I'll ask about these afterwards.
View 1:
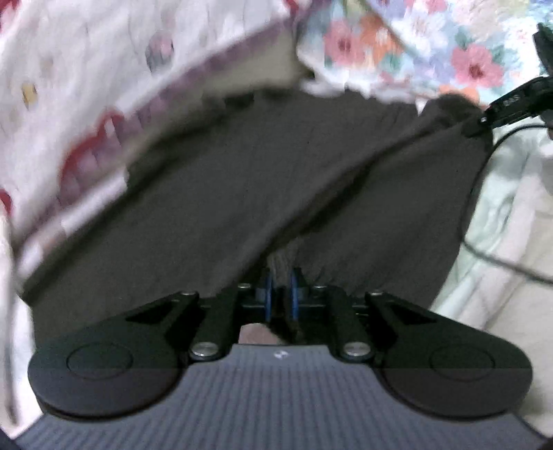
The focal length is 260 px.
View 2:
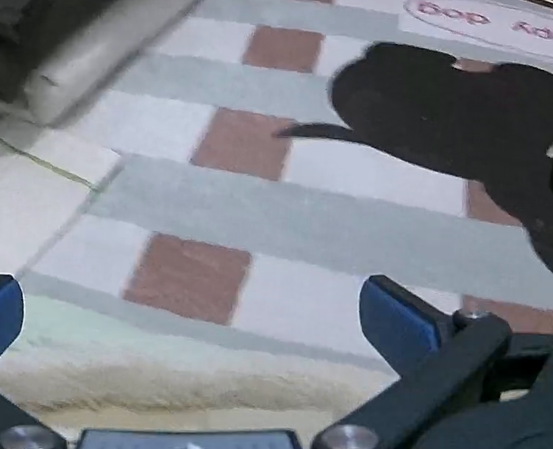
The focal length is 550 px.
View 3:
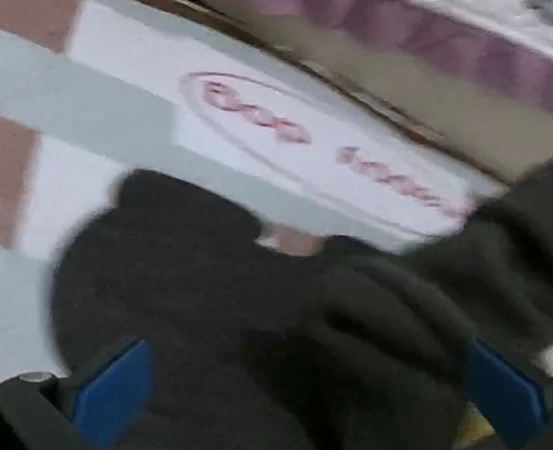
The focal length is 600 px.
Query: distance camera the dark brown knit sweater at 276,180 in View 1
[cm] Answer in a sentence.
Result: The distance between the lens and the dark brown knit sweater at 276,180 in View 1 is 33.8 centimeters.
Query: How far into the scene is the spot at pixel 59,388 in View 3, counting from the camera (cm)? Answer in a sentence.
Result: Seen from the camera, the spot at pixel 59,388 in View 3 lies at a depth of 10.4 centimeters.
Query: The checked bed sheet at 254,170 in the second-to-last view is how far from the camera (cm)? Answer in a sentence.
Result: The distance between the lens and the checked bed sheet at 254,170 in the second-to-last view is 40.8 centimeters.
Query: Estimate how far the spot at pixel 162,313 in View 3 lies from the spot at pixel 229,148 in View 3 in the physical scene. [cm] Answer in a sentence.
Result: Measured point to point, the spot at pixel 229,148 in View 3 and the spot at pixel 162,313 in View 3 are 13.5 centimeters apart.
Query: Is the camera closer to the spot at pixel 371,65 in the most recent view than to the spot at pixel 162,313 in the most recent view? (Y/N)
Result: N
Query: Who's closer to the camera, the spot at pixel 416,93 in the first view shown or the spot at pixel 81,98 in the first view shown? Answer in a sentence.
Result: Weighing the spot at pixel 416,93 in the first view shown against the spot at pixel 81,98 in the first view shown for camera distance, the nearer is the spot at pixel 81,98 in the first view shown.
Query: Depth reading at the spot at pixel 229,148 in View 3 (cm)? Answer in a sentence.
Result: Relative to the camera, the spot at pixel 229,148 in View 3 sits at a depth of 36.5 centimeters.
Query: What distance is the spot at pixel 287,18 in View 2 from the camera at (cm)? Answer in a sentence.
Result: The spot at pixel 287,18 in View 2 is at a depth of 54.8 centimeters.
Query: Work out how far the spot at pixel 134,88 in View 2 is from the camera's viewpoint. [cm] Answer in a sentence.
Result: The camera's distance to the spot at pixel 134,88 in View 2 comes out to 46.7 centimeters.
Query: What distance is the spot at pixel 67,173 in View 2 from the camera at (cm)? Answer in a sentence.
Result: The camera is separated from the spot at pixel 67,173 in View 2 by 39.5 centimeters.
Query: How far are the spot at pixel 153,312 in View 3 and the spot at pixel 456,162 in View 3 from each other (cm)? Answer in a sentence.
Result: The segment joining the spot at pixel 153,312 in View 3 and the spot at pixel 456,162 in View 3 has a length of 39.9 centimeters.
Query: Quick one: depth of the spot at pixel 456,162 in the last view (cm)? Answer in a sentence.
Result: The spot at pixel 456,162 in the last view lies at roughly 57.2 centimeters from the camera.
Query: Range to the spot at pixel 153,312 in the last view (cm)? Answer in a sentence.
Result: The depth of the spot at pixel 153,312 in the last view is 26.2 centimeters.
